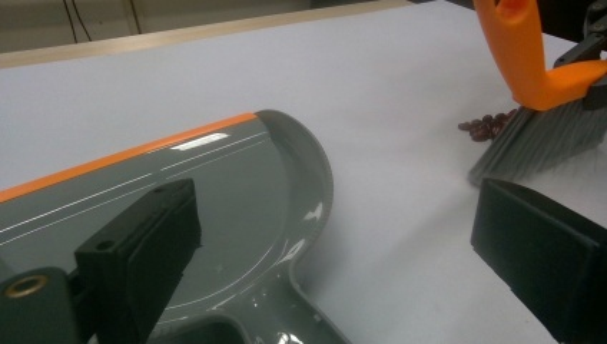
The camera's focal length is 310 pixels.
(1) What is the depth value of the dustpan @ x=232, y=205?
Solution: 18.7 cm
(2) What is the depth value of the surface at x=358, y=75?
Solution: 33.3 cm
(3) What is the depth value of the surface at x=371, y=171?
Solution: 22.2 cm
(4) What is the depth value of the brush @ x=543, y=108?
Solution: 19.0 cm
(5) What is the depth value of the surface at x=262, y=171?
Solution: 21.0 cm
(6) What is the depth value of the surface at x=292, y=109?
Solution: 27.2 cm
